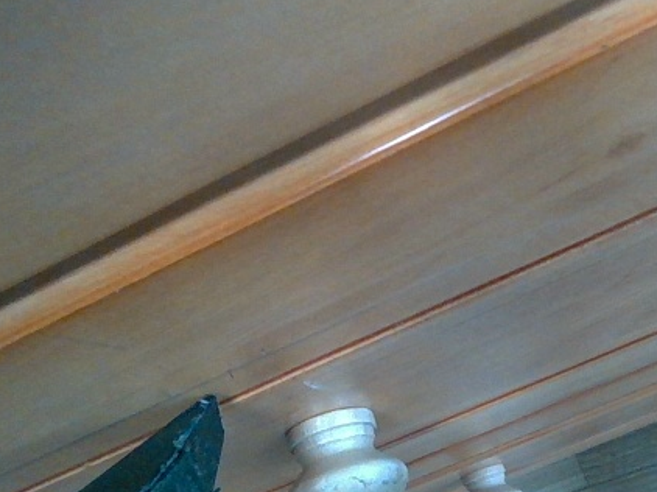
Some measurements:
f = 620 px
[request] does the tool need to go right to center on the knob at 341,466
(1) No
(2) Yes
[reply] (1) No
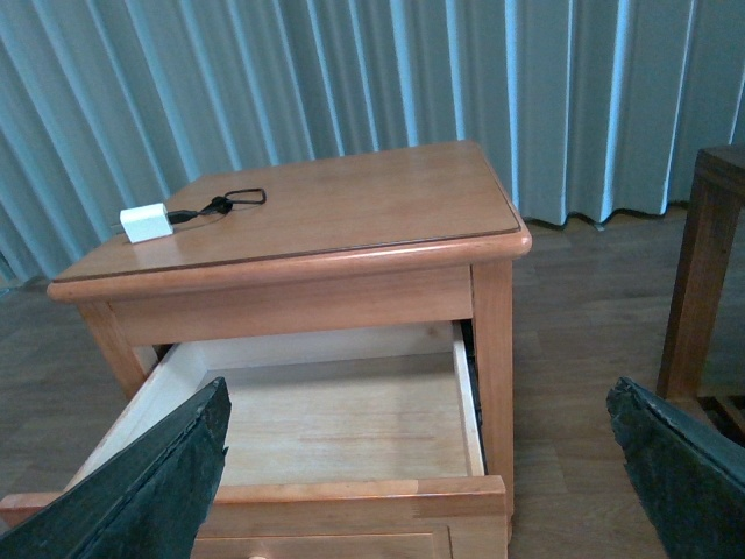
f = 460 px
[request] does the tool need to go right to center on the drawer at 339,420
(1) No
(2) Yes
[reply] (1) No
